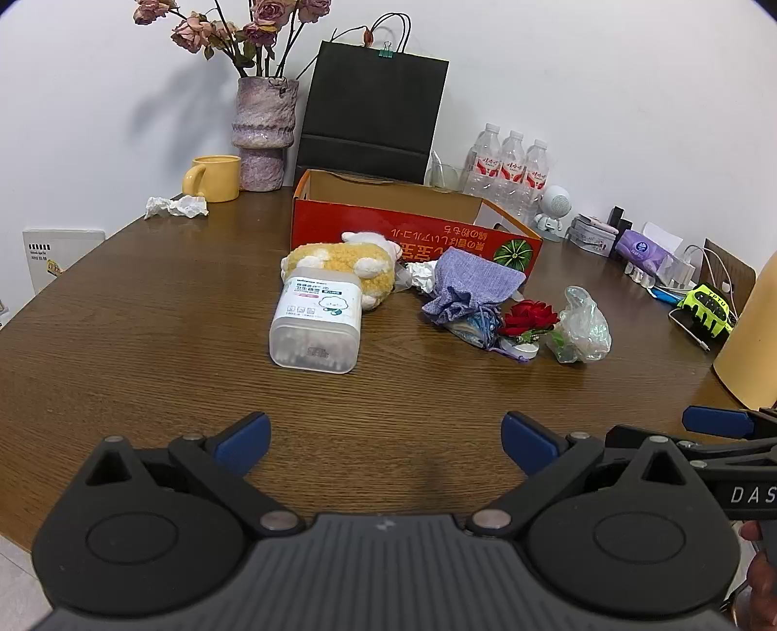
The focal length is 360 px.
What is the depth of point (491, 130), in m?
0.702
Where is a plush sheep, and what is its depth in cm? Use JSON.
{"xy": [365, 255], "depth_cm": 32.2}
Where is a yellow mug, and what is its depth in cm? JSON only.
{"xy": [211, 178], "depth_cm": 55.3}
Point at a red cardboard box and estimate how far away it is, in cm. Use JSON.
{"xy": [427, 220], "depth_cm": 41.9}
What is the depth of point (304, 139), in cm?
62.5
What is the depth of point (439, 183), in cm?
76.4
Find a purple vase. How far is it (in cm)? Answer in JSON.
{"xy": [262, 128], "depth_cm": 59.5}
